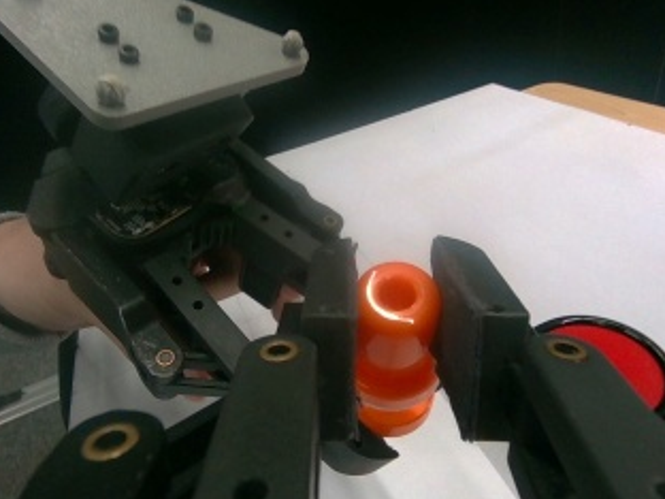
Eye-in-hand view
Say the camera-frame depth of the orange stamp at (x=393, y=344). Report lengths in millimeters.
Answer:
About 86 mm.
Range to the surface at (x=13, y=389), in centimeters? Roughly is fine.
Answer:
124 cm, roughly.
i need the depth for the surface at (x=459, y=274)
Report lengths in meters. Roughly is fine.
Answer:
Maybe 0.08 m.
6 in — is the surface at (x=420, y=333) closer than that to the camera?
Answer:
Yes.
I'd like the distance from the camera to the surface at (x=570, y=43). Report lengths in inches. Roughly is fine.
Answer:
Estimated at 36 in.
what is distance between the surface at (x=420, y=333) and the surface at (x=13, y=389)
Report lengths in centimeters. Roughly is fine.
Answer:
Roughly 148 cm.
